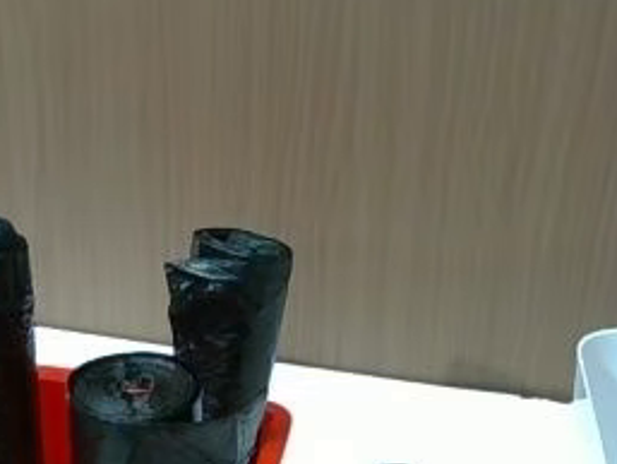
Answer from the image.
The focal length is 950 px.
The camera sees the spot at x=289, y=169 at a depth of 60.4 centimetres.
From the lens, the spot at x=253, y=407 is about 43.1 centimetres away.
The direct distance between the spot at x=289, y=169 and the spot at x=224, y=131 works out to 4.8 centimetres.
